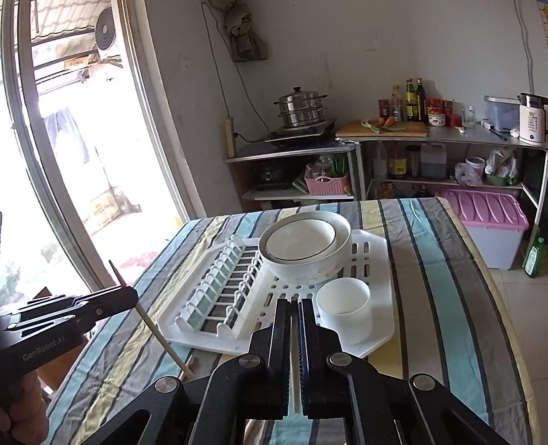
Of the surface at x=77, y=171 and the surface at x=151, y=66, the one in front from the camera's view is the surface at x=151, y=66.
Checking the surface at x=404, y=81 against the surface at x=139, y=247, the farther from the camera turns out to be the surface at x=139, y=247.
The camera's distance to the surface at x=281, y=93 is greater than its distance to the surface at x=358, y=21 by 0.45 meters.
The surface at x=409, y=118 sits 1.32 meters from the camera.
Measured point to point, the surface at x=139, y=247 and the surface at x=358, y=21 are 2.60 meters apart.
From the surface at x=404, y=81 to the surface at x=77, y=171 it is 2.83 meters.
